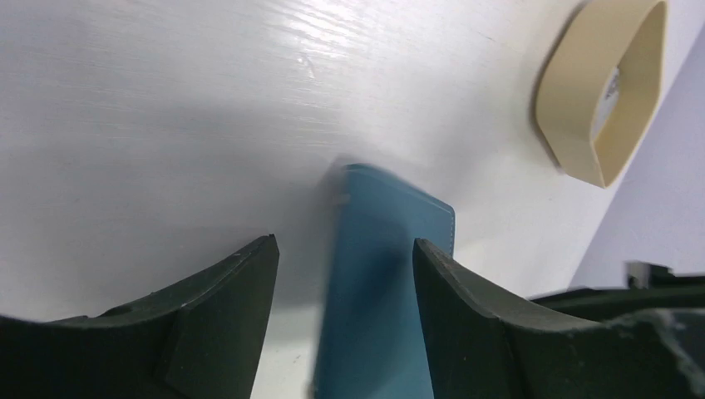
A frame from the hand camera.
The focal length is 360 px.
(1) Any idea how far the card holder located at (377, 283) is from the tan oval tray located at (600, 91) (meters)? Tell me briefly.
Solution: Estimated: 0.189 meters.
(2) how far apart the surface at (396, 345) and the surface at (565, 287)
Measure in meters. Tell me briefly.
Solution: I get 0.651 meters.
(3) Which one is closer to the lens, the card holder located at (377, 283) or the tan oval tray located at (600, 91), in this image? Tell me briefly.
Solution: Should be the card holder.
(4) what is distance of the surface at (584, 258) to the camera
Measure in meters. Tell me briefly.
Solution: Roughly 0.703 meters.
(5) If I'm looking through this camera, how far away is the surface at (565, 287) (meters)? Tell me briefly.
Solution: I'd estimate 0.680 meters.
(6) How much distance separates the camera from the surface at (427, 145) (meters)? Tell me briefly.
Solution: Roughly 0.202 meters from the viewpoint.
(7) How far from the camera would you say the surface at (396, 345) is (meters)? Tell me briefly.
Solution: Around 0.158 meters.
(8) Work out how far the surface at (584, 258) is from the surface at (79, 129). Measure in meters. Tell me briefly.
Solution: I'd say 0.811 meters.
